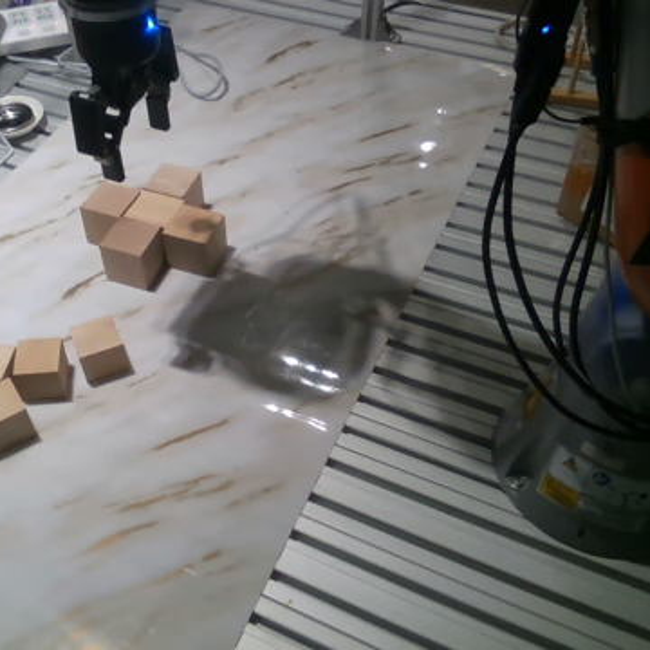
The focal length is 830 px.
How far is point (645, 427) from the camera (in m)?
0.662
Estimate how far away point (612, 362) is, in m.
0.672
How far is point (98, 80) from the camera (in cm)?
74.6
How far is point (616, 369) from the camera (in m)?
0.669
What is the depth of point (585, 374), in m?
0.685
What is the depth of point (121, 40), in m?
0.713
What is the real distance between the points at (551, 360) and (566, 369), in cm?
2.3
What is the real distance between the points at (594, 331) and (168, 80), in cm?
47.0
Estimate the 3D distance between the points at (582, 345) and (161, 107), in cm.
46.3
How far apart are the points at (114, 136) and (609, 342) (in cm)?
46.8
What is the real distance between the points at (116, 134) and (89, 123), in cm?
3.8
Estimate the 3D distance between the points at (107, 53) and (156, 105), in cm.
13.0
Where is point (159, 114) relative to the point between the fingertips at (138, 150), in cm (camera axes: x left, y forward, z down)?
-2.1, 1.2, -4.0
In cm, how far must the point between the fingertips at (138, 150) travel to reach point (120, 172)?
5.0
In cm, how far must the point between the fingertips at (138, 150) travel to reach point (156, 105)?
5.1
